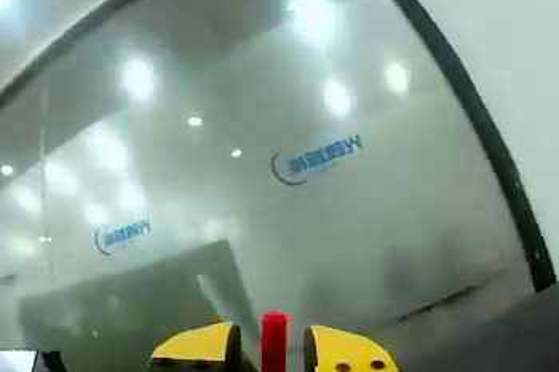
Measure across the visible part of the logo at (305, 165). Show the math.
Physical size ≈ 22.3 cm
Edge pixels: (273, 173), (356, 153)
Size in the image = √((356 − 273)² + (173 − 153)²) = 85 px
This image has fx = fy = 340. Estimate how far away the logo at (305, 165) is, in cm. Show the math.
Depth = focal length × physical size ÷ size in the image = 340 × 22.3 ÷ 85 = 89.2 cm
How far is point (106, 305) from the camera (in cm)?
95.0
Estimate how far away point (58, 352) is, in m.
0.653
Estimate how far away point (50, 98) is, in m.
1.273
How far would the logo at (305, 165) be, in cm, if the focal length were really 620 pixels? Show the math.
Depth = focal length × physical size ÷ size in the image = 620 × 22.3 ÷ 85 = 162.7 cm
